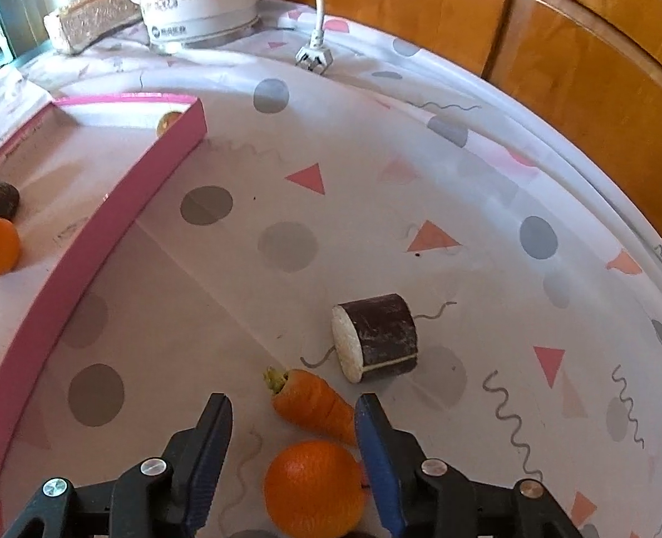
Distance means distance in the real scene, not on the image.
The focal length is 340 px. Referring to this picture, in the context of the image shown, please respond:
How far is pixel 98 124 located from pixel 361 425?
0.991 feet

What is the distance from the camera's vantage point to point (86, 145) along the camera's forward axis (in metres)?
0.212

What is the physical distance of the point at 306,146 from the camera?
22.4 centimetres

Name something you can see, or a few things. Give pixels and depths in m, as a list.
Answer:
- tablecloth (355, 143): 0.230 m
- dimpled orange (316, 492): 0.093 m

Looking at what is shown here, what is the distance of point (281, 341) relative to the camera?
151mm

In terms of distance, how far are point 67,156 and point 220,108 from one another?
0.434ft

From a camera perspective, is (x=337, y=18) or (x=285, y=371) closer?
(x=285, y=371)

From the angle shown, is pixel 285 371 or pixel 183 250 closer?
pixel 285 371

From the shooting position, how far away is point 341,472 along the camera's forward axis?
0.323 feet

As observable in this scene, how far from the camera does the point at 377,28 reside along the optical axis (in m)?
0.329

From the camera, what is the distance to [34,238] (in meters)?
0.160

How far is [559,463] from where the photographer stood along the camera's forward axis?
0.134m

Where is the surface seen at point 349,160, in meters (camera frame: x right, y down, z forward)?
(0.013, -0.073, 0.222)

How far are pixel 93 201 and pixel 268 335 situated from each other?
148 millimetres

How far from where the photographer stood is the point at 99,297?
14.7 cm

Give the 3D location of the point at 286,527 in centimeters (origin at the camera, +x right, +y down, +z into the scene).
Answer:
(-1.3, 8.7, 9.1)

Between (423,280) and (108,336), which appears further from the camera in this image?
(423,280)

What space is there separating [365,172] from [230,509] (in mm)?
203
